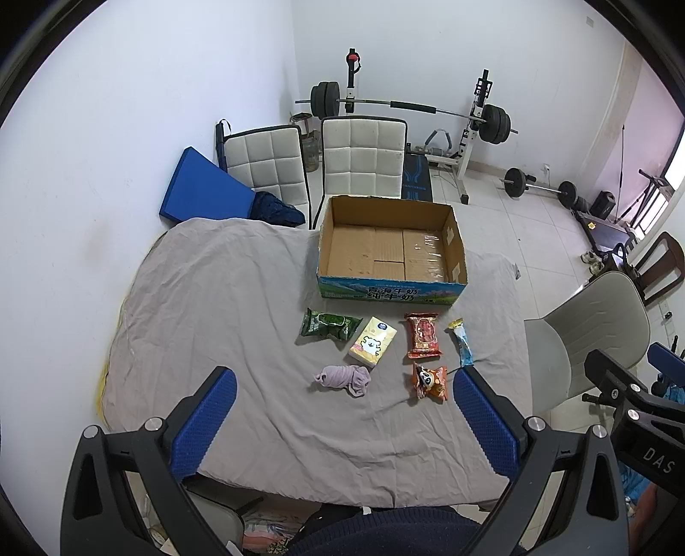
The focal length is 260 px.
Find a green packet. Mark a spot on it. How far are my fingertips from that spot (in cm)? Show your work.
Where the fingertips would meet: pixel (344, 357), depth ≈ 13.1 cm
Green packet: pixel (326, 325), depth ≈ 55.5 cm
Ahead = object depth - fingertip depth = 55.5 - 13.1 = 42.4 cm
Right of the fingertips ≈ -3.7 cm
Down from the fingertips ≈ 4.4 cm
Straight-line distance = √(ahead² + right² + down²) = √(42.4² + (-3.7)² + 4.4²) = 42.8 cm
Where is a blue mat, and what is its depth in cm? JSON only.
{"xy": [201, 192], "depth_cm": 84.9}
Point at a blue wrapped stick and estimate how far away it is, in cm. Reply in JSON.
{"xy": [462, 347], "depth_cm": 55.0}
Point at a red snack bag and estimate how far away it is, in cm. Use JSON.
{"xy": [423, 335], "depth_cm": 55.0}
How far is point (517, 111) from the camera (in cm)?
150.5
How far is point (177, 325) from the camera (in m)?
0.575
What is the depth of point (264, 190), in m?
1.182
